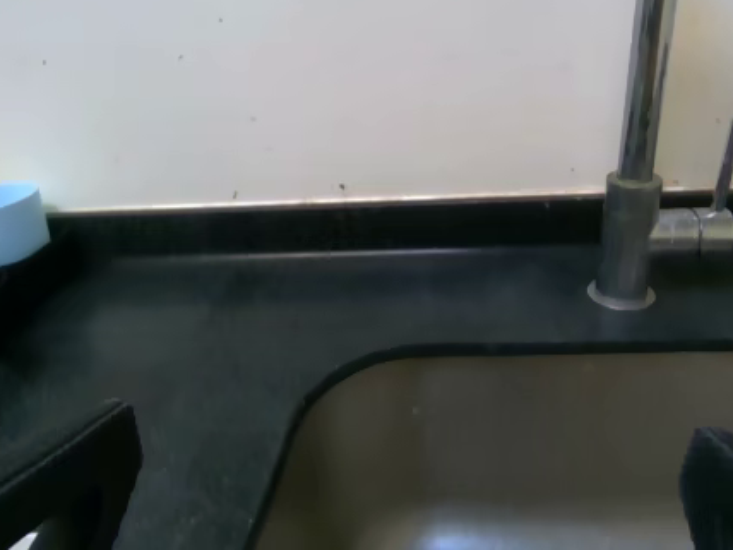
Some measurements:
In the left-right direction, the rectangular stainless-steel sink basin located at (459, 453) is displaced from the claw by 2.9 cm right.
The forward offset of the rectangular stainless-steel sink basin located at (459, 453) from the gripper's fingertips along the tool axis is 18.8 cm.
